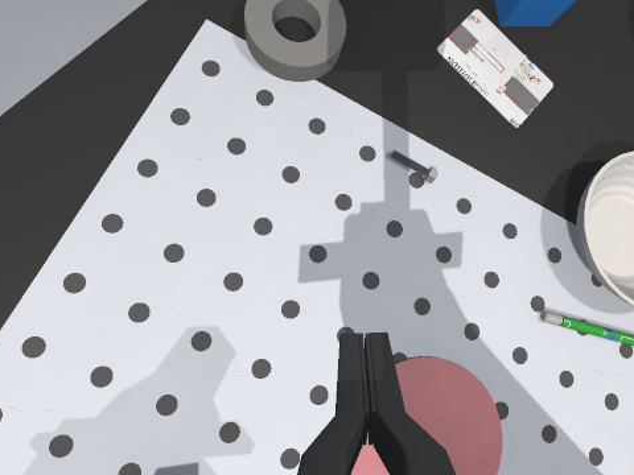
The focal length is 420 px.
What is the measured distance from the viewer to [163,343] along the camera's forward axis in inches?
9.98

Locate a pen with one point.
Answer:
(617, 335)

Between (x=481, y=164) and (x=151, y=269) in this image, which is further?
(x=481, y=164)

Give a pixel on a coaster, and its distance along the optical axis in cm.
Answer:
(447,416), 26.4 cm

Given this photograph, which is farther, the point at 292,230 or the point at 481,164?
the point at 481,164

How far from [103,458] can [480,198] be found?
0.929 feet

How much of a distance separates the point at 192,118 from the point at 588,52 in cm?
31.7

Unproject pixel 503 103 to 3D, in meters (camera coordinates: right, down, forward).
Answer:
(0.143, -0.102, 0.310)

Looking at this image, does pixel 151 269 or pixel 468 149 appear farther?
pixel 468 149

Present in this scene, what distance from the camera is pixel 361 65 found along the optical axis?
0.982 feet

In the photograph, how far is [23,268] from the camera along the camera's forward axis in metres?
0.25

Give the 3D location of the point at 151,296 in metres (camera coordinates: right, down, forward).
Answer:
(-0.097, 0.035, 0.257)

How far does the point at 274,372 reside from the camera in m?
0.26

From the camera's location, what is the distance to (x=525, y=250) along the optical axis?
29.4 centimetres

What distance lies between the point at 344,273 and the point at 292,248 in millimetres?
37

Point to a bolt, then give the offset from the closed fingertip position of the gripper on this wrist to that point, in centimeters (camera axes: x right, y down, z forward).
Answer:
[416, 166], offset (5.3, -8.8, 14.0)

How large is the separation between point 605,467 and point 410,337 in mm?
167

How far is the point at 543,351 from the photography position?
0.28 metres

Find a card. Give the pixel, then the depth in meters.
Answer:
(495,67), 0.314 meters

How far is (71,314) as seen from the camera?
250 mm

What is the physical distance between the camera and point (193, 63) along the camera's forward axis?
0.28 meters
